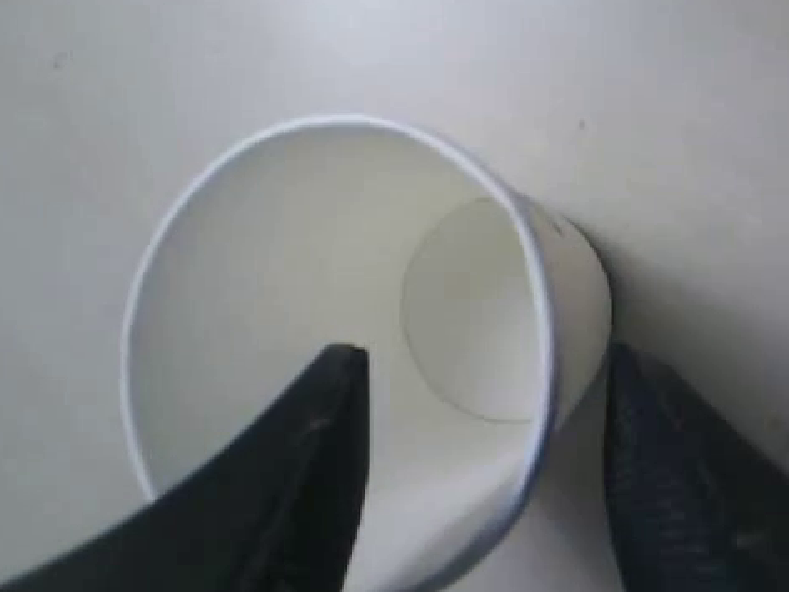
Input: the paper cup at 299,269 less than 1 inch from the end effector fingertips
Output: no
